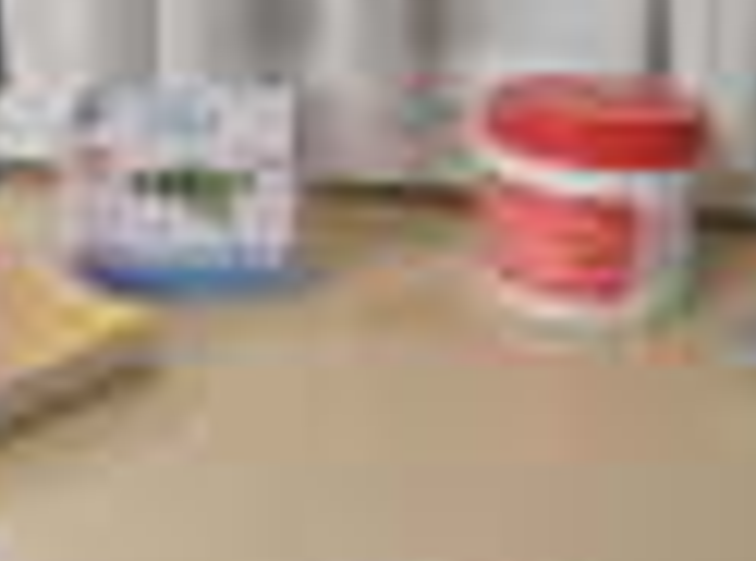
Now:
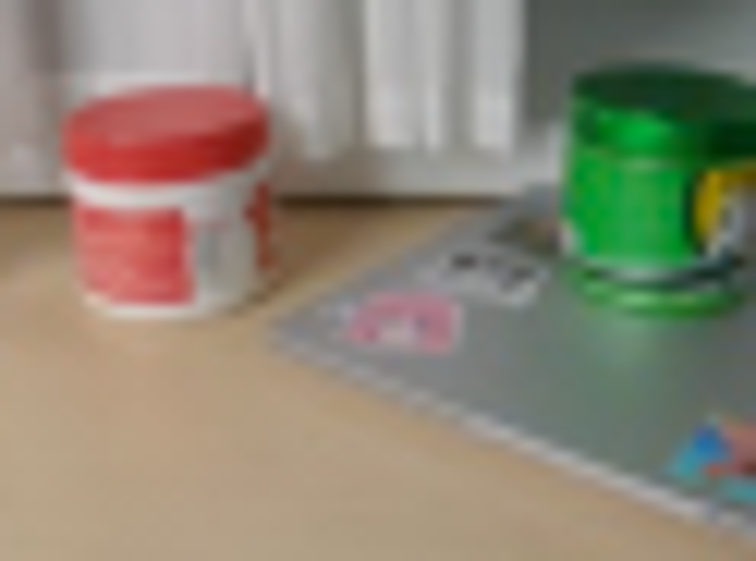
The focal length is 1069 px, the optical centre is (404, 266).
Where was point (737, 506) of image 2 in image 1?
out of view
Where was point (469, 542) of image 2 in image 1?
out of view
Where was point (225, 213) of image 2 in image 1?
[671, 211]
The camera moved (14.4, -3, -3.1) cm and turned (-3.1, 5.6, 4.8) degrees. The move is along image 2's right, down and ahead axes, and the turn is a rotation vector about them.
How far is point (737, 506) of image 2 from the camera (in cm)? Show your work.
Match in image 1: out of view, so can't triangulate
Depth by eye ≈ 32.6 cm
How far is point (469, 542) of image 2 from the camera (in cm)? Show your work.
Match in image 1: out of view, so can't triangulate
Depth by eye ≈ 33.9 cm
